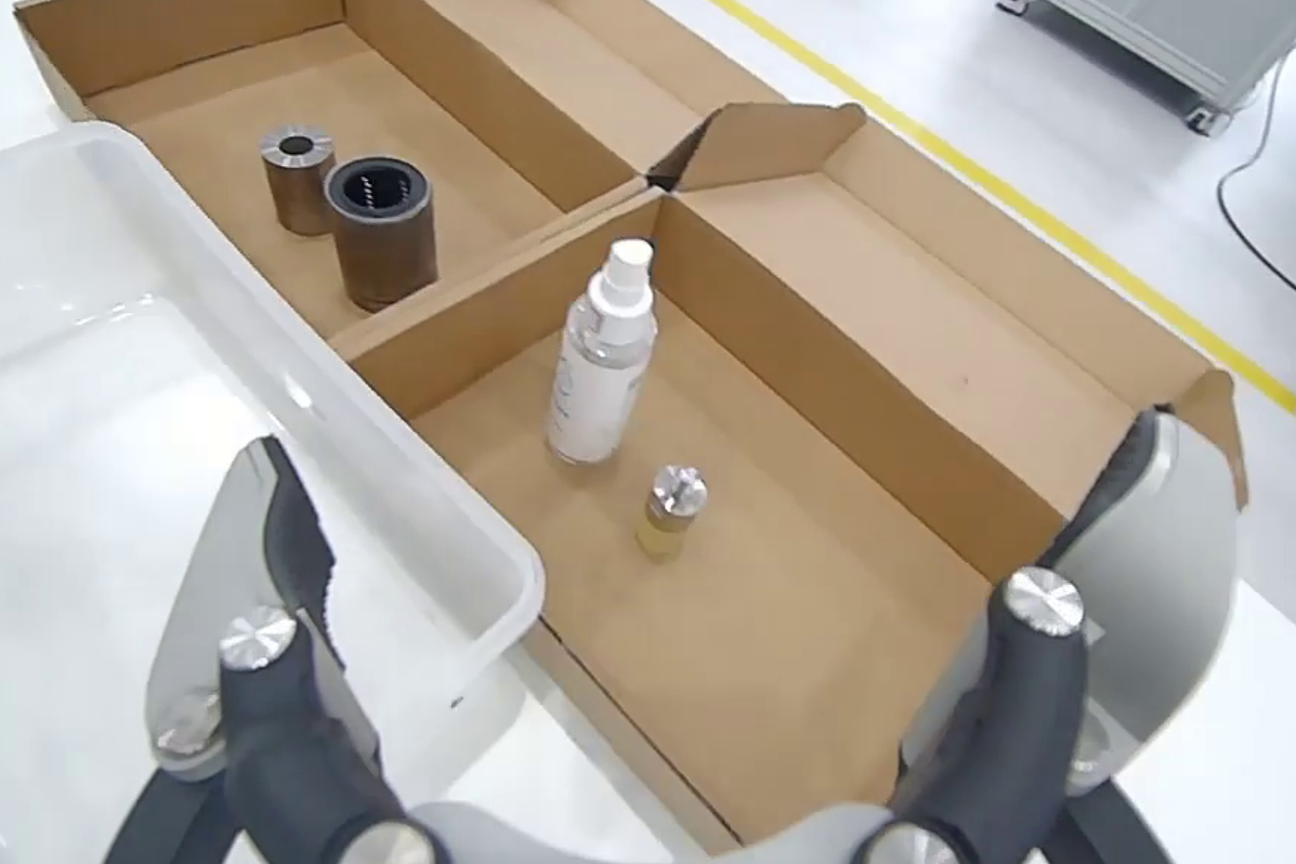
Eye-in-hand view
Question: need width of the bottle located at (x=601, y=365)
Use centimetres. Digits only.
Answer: 3.9

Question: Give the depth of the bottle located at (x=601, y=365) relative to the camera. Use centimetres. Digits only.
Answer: 30.9

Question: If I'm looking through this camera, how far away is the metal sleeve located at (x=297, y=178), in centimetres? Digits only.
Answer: 38.0

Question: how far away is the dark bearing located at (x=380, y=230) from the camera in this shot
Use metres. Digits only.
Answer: 0.347

